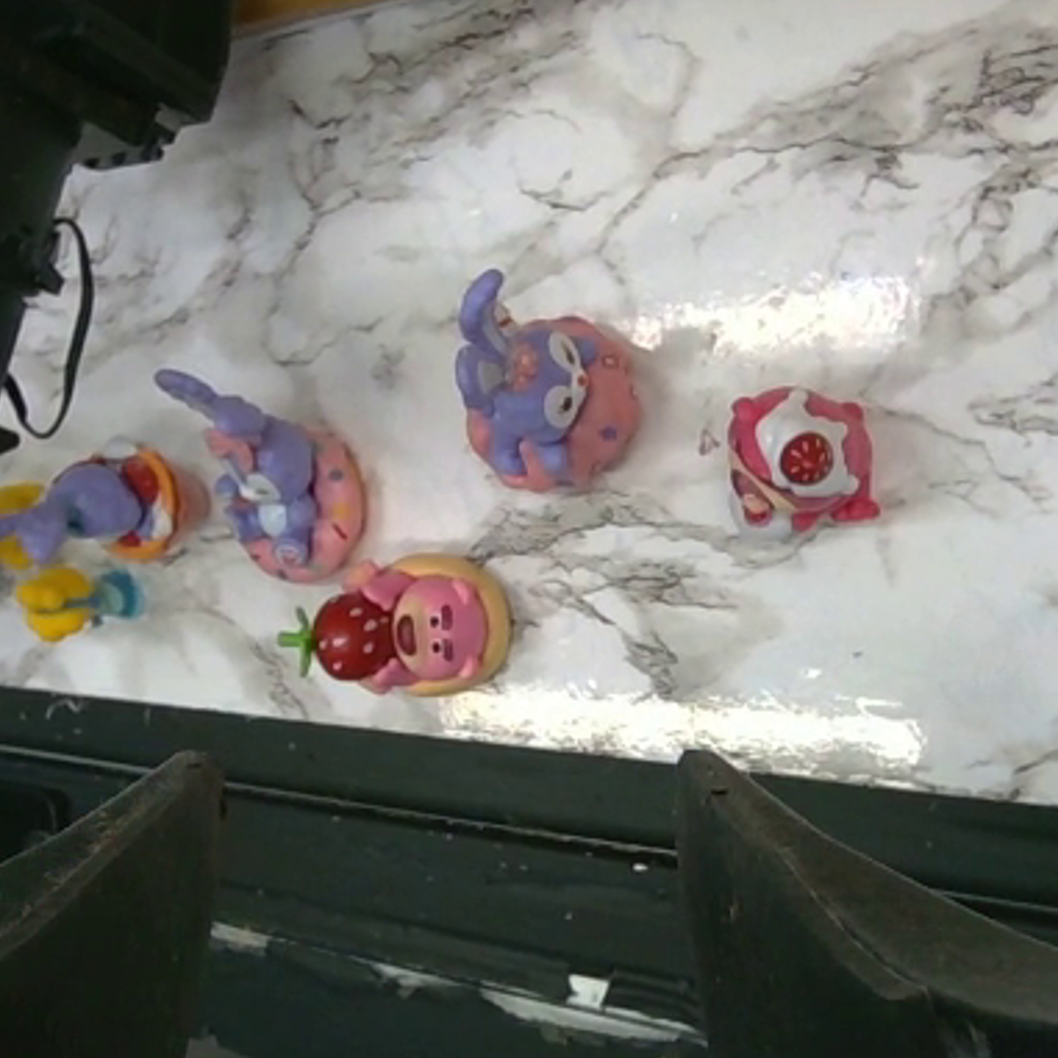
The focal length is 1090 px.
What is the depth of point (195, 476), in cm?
45.4
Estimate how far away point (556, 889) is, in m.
0.409
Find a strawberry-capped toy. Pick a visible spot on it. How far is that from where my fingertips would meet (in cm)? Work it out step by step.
Where the fingertips would meet: at (446, 780), depth ≈ 14.9 cm
Strawberry-capped toy: at (801, 448), depth ≈ 27.6 cm
Ahead = object depth − fingertip depth = 27.6 − 14.9 = 12.7 cm
Right of the fingertips ≈ 8.5 cm
Down from the fingertips ≈ -6.7 cm
Total distance = √(ahead² + right² + down²) = √(12.7² + 8.5² + (-6.7)²) = 16.7 cm
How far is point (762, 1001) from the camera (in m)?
0.104
